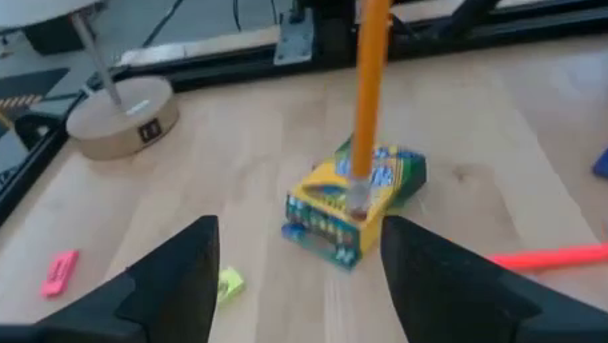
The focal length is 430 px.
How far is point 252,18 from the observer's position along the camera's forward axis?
299.5cm

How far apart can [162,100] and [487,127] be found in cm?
36.3

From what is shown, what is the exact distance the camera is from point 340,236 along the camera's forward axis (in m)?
0.33

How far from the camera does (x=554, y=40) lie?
522 mm

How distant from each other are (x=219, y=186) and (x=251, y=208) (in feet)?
0.17

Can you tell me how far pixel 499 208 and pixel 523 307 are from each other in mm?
306

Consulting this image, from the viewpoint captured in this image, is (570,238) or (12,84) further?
(12,84)

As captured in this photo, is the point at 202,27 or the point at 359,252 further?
the point at 202,27

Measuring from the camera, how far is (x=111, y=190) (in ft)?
1.47

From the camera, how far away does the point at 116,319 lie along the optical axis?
0.189 ft

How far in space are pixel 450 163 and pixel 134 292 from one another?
1.195 feet

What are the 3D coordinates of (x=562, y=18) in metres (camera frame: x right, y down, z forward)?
(0.299, -0.179, 0.525)

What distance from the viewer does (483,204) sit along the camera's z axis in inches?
13.87

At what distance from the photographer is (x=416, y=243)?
0.09 m

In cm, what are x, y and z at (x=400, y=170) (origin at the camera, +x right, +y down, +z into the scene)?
(7.7, -0.1, 35.9)

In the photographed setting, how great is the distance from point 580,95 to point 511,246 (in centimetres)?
20.9

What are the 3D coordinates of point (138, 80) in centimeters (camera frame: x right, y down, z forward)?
(-22.8, -12.4, 57.0)

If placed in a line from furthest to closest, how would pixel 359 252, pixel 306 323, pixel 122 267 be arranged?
pixel 122 267 → pixel 359 252 → pixel 306 323

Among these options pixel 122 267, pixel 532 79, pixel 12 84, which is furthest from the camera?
pixel 12 84

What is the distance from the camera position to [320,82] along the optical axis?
0.55m

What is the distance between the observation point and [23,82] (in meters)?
3.03

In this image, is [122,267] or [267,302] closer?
[267,302]

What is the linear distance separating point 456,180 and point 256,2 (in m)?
3.16
